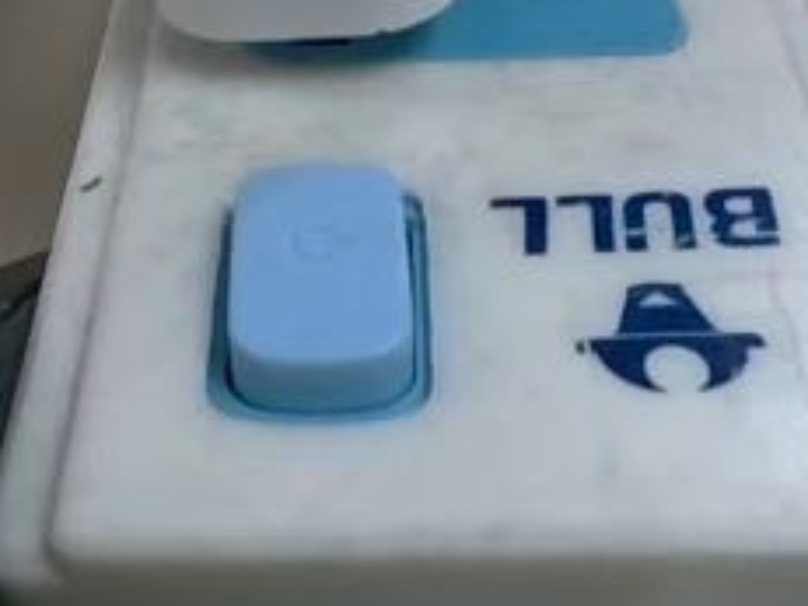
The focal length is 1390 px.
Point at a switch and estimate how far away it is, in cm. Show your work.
Location: (323, 281)
Endpoints: (225, 290), (414, 290)
Span in pixels = 414 - 225 = 189 px
Actual span ≈ 1.1 cm
Distance from the camera = focal length * actual span / span in pixels = 1390 * 1.1 / 189 = 8.1 cm
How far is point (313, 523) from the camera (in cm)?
7.1
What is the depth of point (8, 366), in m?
0.083
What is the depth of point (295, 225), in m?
0.082
